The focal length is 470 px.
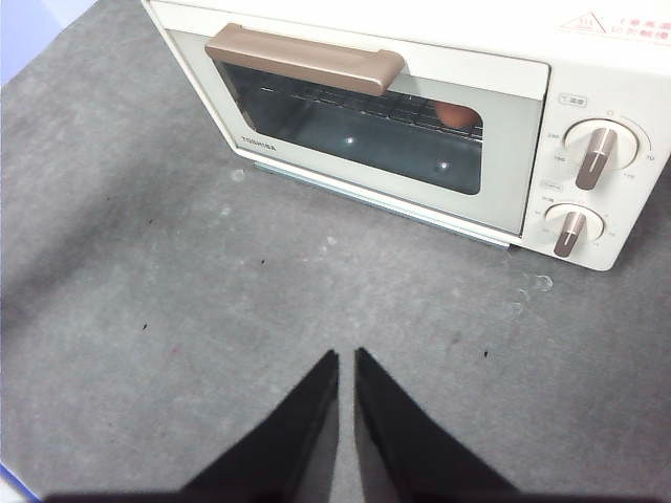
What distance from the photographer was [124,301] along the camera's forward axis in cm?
45.8

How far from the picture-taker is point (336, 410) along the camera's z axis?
10.5 centimetres

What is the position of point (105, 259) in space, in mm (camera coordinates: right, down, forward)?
(-246, 10, 491)

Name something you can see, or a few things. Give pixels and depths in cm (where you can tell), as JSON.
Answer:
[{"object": "oven", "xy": [346, 157], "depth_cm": 41.1}, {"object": "egg", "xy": [454, 114]}]

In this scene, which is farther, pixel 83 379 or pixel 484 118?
pixel 83 379

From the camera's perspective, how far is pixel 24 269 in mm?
506

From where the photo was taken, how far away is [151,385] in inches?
15.98

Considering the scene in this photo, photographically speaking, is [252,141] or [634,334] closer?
[634,334]

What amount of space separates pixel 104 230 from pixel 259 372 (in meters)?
0.256

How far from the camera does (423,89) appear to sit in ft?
0.949

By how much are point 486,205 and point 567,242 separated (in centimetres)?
6.7

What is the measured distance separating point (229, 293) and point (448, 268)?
19.9 cm

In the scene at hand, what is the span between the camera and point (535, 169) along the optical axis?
29.4cm

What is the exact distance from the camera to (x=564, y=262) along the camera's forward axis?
383 millimetres

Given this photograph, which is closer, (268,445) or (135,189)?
(268,445)

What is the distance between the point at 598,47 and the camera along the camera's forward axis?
0.724 feet

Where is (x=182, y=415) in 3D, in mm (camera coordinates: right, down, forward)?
(-131, 135, 386)

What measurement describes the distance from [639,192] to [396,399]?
0.242m
